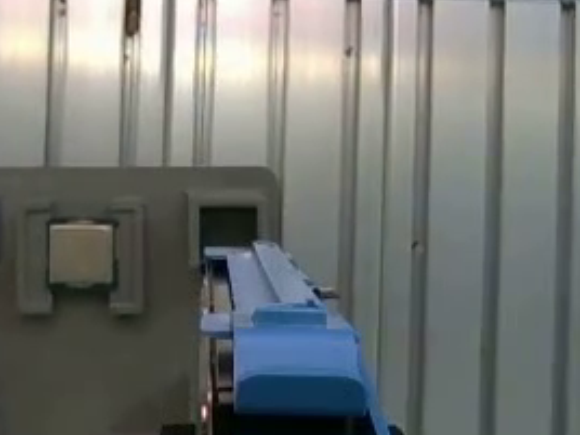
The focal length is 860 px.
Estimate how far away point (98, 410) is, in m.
0.45
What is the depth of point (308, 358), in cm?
12.0
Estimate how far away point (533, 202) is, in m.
0.47
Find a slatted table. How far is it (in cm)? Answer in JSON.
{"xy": [570, 254], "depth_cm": 46.8}
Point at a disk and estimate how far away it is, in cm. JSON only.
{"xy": [278, 327], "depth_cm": 12.9}
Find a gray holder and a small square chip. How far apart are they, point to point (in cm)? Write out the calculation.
Gray holder: pixel (96, 384), depth ≈ 45.0 cm
Small square chip: pixel (76, 254), depth ≈ 43.9 cm
Gap across the image ≈ 7.0 cm
Depth gap = 45.0 - 43.9 = 1.1 cm
Total distance = √(gap across the image² + depth gap²) = √(7.0² + 1.1²) = 7.1 cm
